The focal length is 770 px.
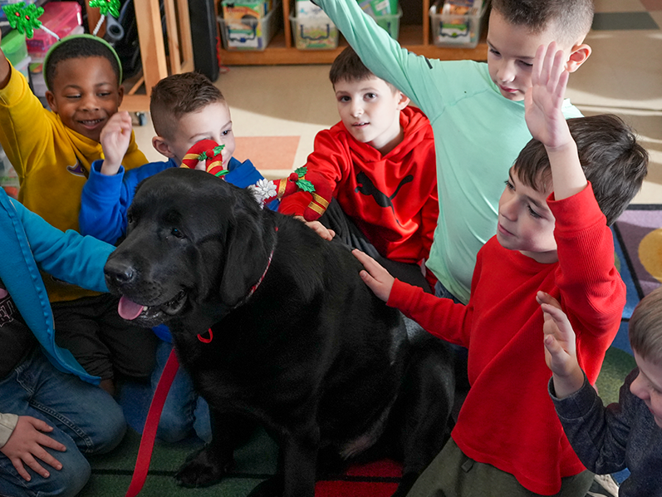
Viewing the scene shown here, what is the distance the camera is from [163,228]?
131 cm

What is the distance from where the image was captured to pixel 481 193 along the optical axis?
71.1 inches

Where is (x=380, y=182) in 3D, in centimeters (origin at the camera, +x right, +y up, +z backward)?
(13, 18, -208)

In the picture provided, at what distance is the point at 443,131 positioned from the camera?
1.87 metres

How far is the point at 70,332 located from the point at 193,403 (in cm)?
40

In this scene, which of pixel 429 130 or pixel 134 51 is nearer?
pixel 429 130

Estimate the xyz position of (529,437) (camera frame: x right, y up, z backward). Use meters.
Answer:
(0.37, -0.35, -1.44)

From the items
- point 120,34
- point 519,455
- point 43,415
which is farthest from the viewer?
point 120,34

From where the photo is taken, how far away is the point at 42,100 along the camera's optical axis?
3.29 metres

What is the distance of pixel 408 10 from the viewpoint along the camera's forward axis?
4.75 m

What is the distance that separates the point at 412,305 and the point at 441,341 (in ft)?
0.76

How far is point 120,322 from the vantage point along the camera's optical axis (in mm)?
2093

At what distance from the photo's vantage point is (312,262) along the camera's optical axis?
1543 millimetres

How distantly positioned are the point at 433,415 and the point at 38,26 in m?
1.81

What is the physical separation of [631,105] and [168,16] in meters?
2.31

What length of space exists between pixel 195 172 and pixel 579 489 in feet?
3.08

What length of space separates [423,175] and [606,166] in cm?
84

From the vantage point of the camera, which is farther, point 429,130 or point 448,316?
point 429,130

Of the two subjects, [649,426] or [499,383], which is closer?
[649,426]

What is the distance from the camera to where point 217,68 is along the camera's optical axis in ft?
14.1

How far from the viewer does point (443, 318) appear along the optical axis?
1.65 m

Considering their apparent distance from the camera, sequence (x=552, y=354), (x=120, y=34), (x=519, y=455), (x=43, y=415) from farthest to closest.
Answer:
(x=120, y=34), (x=43, y=415), (x=519, y=455), (x=552, y=354)

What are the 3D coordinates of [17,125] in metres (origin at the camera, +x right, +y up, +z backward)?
(-0.81, 0.32, -1.95)
